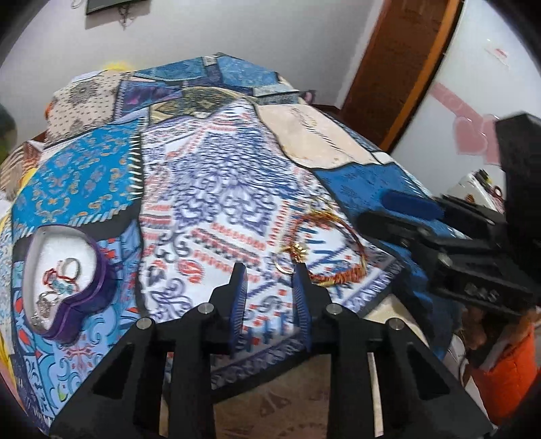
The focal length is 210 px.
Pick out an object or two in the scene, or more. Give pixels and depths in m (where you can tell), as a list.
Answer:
- bed (209, 175): 0.159 m
- bracelet (326, 249)
- box (66, 280)

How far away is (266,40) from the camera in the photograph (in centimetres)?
111.3

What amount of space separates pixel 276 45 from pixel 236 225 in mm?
1681

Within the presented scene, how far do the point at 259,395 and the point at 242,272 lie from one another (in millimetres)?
68

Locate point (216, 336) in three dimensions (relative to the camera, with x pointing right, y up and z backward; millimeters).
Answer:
(-20, -44, -67)

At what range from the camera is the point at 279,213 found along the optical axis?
0.156 m

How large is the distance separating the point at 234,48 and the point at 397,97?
4.402ft

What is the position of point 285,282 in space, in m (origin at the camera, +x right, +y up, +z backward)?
(0.009, -0.040, -0.126)

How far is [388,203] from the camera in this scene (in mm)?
165

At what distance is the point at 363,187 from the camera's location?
206 mm

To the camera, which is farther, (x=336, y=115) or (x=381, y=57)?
(x=336, y=115)

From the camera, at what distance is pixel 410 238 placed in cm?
9.9

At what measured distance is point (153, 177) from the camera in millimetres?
197

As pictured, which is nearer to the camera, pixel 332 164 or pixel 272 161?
pixel 272 161

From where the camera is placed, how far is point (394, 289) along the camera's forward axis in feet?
0.375

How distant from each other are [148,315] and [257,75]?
0.727 metres

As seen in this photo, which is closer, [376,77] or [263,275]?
[263,275]

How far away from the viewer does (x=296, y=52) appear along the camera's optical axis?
1.292 meters
